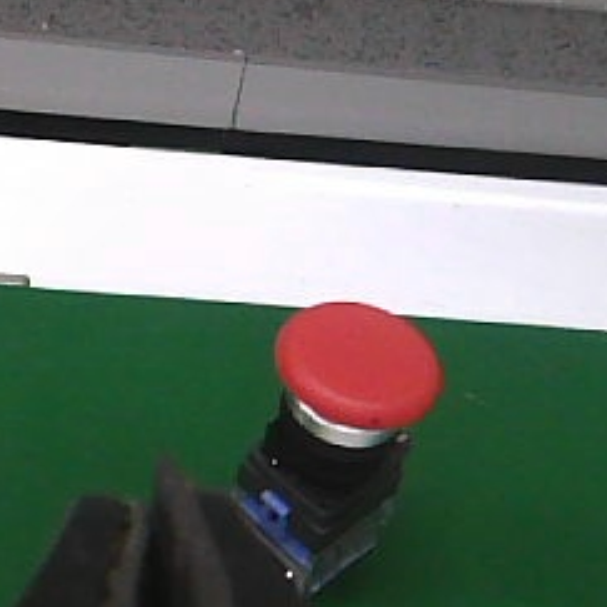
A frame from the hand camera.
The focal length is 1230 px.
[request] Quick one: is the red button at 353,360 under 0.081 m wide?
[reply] Yes
